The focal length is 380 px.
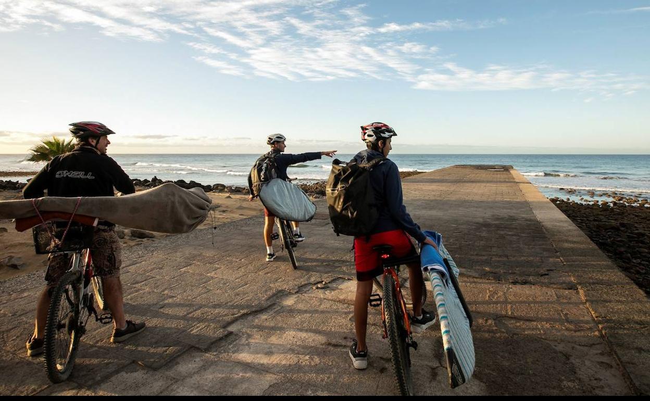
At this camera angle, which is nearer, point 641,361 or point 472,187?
point 641,361

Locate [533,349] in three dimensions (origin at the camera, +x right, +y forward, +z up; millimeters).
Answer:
(1656, 3047, -1188)

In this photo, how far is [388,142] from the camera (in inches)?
114

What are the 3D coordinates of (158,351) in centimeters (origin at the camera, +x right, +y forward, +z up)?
(-133, 304, -120)

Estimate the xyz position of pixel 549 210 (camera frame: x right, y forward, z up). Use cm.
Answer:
(587, 1000, -27)

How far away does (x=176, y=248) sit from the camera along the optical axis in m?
6.29

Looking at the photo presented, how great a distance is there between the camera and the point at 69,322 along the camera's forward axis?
2.85m

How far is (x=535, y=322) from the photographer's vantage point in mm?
3521

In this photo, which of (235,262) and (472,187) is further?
(472,187)

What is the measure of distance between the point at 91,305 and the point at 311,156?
3.29m

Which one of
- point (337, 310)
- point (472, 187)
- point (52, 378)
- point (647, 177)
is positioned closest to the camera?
point (52, 378)

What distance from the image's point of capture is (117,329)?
10.4 ft

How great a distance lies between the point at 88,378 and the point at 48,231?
1.08 m

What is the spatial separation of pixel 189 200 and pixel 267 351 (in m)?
1.37

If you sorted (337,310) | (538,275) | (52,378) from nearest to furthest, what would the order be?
(52,378), (337,310), (538,275)

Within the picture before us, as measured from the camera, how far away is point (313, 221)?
28.9ft

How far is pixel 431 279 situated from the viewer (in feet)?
8.20

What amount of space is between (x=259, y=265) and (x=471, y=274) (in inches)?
111

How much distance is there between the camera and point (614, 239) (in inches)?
340

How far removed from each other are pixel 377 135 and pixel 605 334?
2601mm

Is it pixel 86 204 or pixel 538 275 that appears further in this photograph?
pixel 538 275

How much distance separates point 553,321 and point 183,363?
3.24 meters

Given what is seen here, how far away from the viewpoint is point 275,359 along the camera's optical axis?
2934mm
